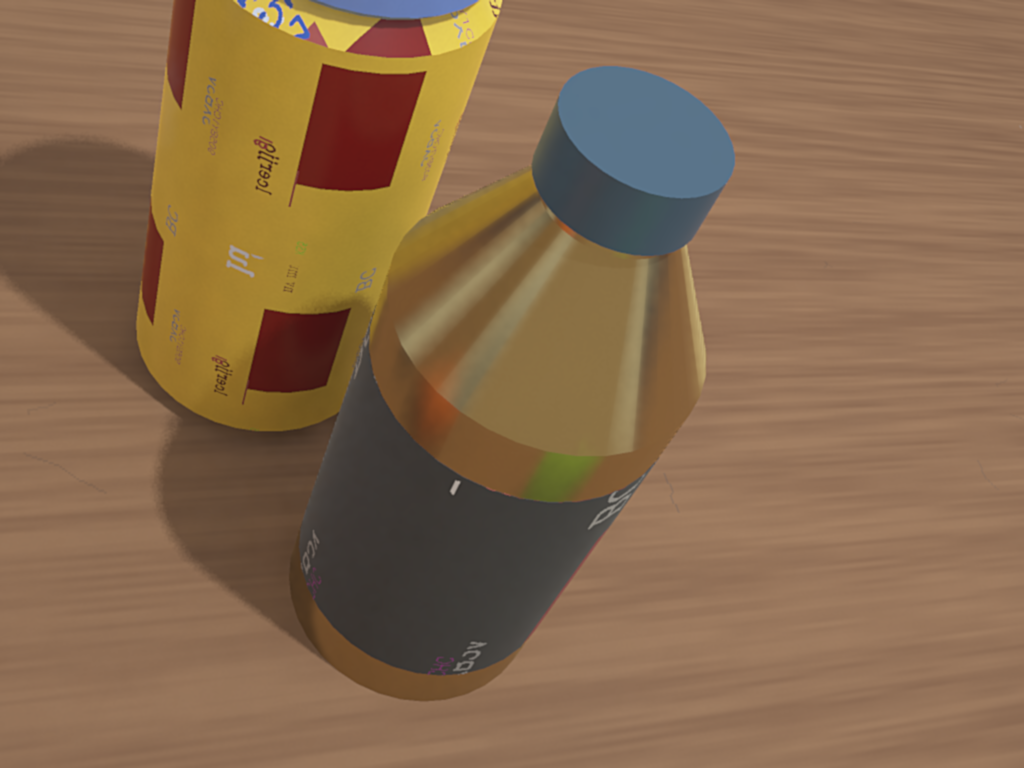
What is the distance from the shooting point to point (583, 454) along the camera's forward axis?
20.7cm

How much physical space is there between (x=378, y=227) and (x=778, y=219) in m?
0.221

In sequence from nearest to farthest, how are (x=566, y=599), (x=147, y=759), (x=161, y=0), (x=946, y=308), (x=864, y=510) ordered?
(x=147, y=759) → (x=566, y=599) → (x=864, y=510) → (x=161, y=0) → (x=946, y=308)

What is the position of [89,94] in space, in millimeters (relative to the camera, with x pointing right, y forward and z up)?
(-130, 371, 89)

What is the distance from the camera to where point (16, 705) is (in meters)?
0.256

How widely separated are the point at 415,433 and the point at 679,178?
66mm

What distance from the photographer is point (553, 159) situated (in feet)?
0.617

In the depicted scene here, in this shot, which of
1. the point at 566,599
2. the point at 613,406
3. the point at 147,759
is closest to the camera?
the point at 613,406

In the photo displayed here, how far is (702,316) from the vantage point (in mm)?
396

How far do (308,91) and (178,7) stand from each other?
0.112 feet

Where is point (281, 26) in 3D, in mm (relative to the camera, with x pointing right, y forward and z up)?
(-41, 216, 64)

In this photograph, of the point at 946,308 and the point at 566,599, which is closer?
the point at 566,599

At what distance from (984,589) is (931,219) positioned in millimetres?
167

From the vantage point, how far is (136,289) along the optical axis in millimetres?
332

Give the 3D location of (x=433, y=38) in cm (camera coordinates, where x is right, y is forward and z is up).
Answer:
(-1.5, 22.5, 6.4)

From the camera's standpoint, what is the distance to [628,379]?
0.204 m

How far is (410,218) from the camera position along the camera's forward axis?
0.880 ft

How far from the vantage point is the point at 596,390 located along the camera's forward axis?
0.665ft

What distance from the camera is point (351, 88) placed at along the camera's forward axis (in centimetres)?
22.5

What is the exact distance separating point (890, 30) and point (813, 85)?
78mm

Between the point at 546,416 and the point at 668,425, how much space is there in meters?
0.025

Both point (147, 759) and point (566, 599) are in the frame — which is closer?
point (147, 759)
